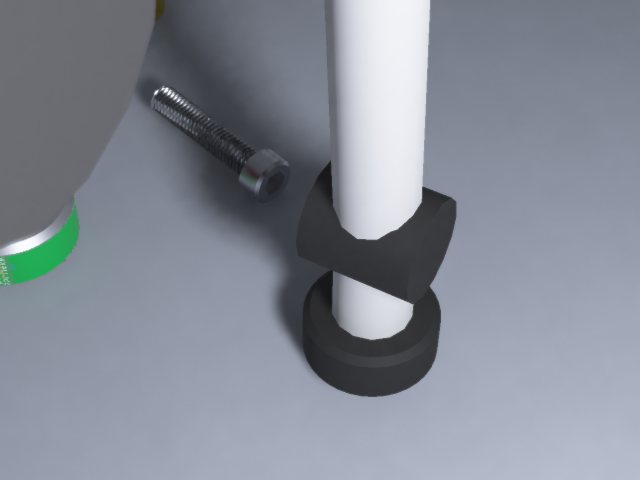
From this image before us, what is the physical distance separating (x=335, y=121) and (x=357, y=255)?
0.086 meters

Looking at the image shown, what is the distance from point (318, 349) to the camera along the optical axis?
0.717 meters

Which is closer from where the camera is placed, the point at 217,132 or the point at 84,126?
the point at 84,126

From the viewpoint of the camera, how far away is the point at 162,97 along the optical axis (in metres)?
0.865

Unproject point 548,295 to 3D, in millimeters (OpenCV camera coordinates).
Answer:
(137, 33, 782)

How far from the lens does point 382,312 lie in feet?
2.289

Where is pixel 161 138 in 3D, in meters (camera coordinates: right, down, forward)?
(-0.106, -0.068, 0.872)

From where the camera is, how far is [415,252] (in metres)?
0.644

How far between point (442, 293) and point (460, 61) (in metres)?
0.219

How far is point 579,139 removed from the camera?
0.876 m

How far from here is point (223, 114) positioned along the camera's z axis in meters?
0.889

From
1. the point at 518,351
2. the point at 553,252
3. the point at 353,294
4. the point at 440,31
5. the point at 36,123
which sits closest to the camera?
the point at 36,123

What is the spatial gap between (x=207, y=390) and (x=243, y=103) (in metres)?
0.243

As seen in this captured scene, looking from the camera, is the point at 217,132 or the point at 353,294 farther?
the point at 217,132

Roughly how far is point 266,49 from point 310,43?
3.2cm

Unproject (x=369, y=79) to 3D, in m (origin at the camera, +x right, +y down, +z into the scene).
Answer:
(0.021, -0.069, 0.564)

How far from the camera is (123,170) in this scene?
0.851 m

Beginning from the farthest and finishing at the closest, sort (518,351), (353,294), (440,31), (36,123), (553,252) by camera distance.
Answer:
(440,31) > (553,252) > (518,351) > (353,294) > (36,123)

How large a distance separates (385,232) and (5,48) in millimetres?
487

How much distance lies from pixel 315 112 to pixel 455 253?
0.155m

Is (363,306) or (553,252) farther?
(553,252)

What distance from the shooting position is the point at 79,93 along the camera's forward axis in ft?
0.612

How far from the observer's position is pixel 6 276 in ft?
2.529
